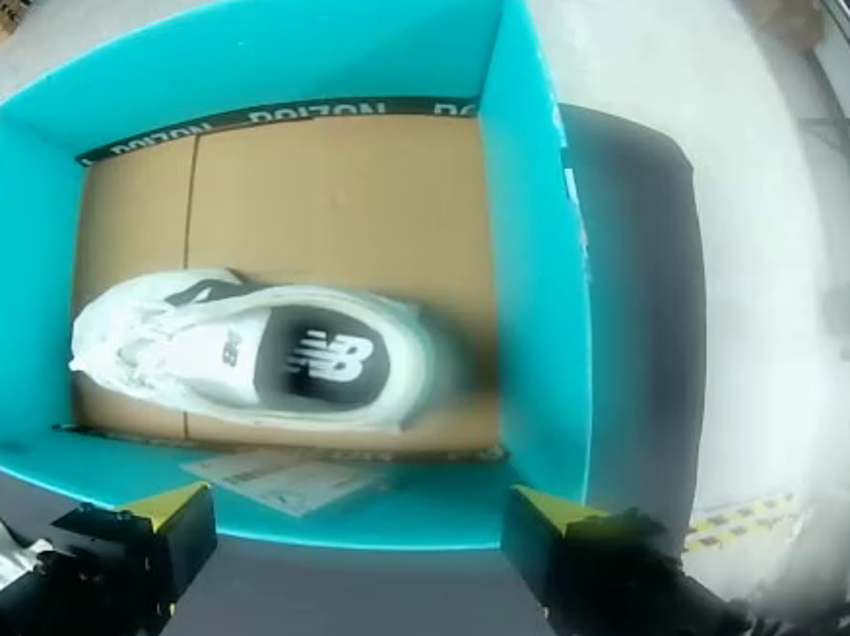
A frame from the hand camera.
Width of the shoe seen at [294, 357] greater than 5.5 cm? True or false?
True

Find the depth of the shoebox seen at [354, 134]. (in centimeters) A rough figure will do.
31 cm

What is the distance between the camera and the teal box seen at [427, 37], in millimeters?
205 mm

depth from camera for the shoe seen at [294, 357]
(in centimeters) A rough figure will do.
25 cm

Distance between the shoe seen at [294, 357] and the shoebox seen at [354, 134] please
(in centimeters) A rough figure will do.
19 cm

